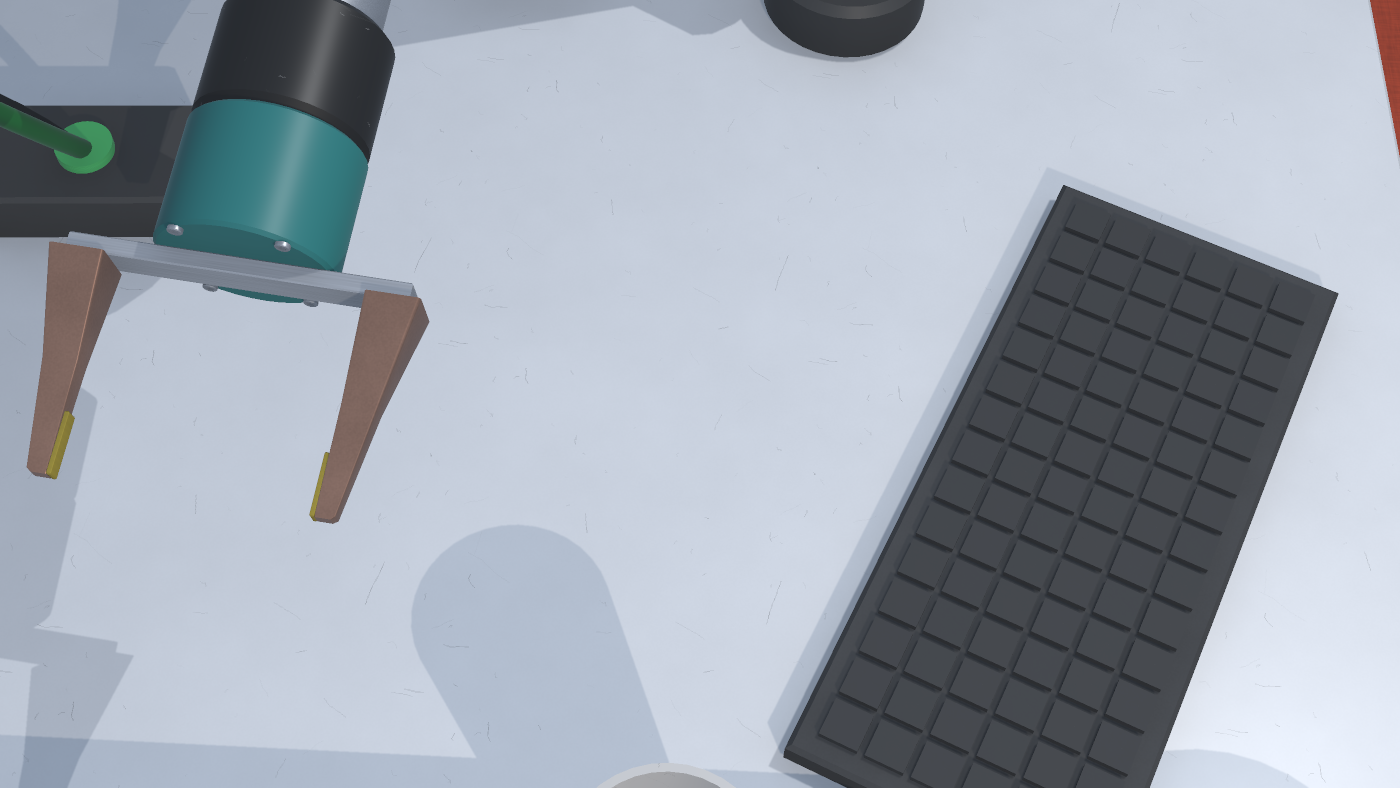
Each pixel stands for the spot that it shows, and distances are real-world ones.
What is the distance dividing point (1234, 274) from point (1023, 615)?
19.9cm

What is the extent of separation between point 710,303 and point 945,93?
166 mm

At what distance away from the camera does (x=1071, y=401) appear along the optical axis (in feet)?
2.550

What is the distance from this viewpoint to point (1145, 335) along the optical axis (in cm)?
79.6

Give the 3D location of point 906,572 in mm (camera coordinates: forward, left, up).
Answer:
(735, -82, -71)

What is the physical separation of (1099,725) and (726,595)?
6.10 inches

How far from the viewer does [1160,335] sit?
0.795 meters

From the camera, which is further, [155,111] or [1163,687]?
[155,111]

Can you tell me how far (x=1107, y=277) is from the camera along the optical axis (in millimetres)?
810

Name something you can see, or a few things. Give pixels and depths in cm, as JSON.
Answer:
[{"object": "keyboard", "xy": [1071, 518], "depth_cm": 74.9}]

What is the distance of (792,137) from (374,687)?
325 mm

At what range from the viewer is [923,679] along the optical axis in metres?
0.712

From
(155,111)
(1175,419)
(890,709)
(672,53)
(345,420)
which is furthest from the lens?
(672,53)

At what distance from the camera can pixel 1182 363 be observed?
78.8cm

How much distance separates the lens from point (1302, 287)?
81.3 centimetres

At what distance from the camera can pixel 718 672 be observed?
0.730 meters

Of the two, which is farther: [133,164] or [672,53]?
[672,53]

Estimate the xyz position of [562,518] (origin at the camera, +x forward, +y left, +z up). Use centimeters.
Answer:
(76.2, 5.7, -5.2)
